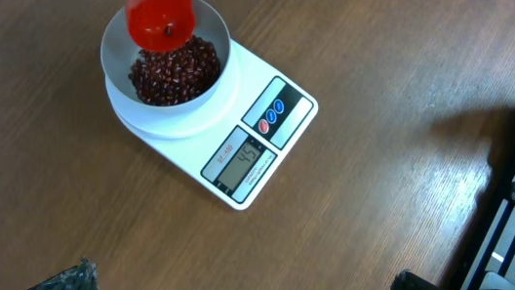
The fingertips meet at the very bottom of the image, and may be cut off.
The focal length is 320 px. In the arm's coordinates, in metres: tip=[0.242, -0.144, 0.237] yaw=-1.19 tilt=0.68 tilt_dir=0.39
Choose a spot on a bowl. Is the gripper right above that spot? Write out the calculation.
Bowl: at (121, 49)
Going straight down, the gripper lands at: (248, 258)
Error right in the image: about -0.129 m
Error up in the image: about 0.205 m
Image right, in the arm's axes = (cos(yaw), sin(yaw)) = (cos(-1.19), sin(-1.19)) = (0.372, -0.928)
Image up, in the arm's axes = (-sin(yaw), cos(yaw)) = (0.928, 0.372)
Move = error right * image right + error up * image up = -0.129 * (0.372, -0.928) + 0.205 * (0.928, 0.372) = (0.142, 0.196) m
Goal = tip + move = (0.242, -0.144) + (0.142, 0.196) = (0.384, 0.052) m
Distance to move = sqrt(0.142^2 + 0.196^2) = 0.242 m
Lined up (within 0.02 m)? 0.242 >= 0.02, so no
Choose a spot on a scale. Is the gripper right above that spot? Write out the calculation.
Scale: at (226, 137)
Going straight down, the gripper lands at: (248, 258)
Error right in the image: about -0.025 m
Error up in the image: about 0.126 m
Image right, in the arm's axes = (cos(yaw), sin(yaw)) = (cos(-1.19), sin(-1.19)) = (0.372, -0.928)
Image up, in the arm's axes = (-sin(yaw), cos(yaw)) = (0.928, 0.372)
Move = error right * image right + error up * image up = -0.025 * (0.372, -0.928) + 0.126 * (0.928, 0.372) = (0.108, 0.070) m
Goal = tip + move = (0.242, -0.144) + (0.108, 0.070) = (0.350, -0.074) m
Distance to move = sqrt(0.108^2 + 0.070^2) = 0.129 m
Lined up (within 0.02 m)? 0.129 >= 0.02, so no
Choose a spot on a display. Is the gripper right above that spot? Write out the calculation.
Display: at (240, 165)
Going straight down, the gripper lands at: (248, 258)
Error right in the image: about -0.010 m
Error up in the image: about 0.097 m
Image right, in the arm's axes = (cos(yaw), sin(yaw)) = (cos(-1.19), sin(-1.19)) = (0.372, -0.928)
Image up, in the arm's axes = (-sin(yaw), cos(yaw)) = (0.928, 0.372)
Move = error right * image right + error up * image up = -0.010 * (0.372, -0.928) + 0.097 * (0.928, 0.372) = (0.086, 0.045) m
Goal = tip + move = (0.242, -0.144) + (0.086, 0.045) = (0.328, -0.099) m
Distance to move = sqrt(0.086^2 + 0.045^2) = 0.097 m
Lined up (within 0.02 m)? 0.097 >= 0.02, so no
